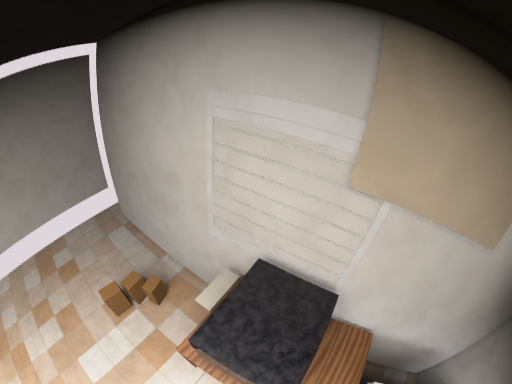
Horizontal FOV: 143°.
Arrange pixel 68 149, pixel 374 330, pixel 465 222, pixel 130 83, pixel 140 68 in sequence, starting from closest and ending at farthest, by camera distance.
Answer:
pixel 465 222 < pixel 374 330 < pixel 140 68 < pixel 130 83 < pixel 68 149

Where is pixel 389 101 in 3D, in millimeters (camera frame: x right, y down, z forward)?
(541, -367, 650)

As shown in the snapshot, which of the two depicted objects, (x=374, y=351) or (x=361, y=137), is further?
(x=374, y=351)

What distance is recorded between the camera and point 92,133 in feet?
9.64

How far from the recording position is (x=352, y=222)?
996 millimetres

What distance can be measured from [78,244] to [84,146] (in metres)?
1.85

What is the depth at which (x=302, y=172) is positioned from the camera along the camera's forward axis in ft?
3.37

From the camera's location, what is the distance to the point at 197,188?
5.090ft

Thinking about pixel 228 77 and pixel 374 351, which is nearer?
pixel 228 77

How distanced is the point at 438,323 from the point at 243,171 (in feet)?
6.16

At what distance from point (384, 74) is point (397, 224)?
2.332 ft

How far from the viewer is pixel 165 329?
5.519 feet

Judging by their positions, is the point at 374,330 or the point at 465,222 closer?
the point at 465,222

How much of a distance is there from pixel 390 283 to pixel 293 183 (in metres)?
0.90

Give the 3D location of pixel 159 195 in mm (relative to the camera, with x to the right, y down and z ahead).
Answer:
(-999, 36, 1959)

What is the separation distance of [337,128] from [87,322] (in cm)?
297.9

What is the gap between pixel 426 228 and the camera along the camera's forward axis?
0.77 m

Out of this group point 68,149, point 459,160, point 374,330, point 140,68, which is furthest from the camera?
point 68,149

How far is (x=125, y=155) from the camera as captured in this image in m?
2.08

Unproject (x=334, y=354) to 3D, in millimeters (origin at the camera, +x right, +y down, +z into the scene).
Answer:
(567, 1174, 1073)

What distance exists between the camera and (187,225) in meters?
1.89

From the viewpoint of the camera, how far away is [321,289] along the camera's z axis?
44.79 inches

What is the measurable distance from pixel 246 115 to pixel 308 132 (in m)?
0.35
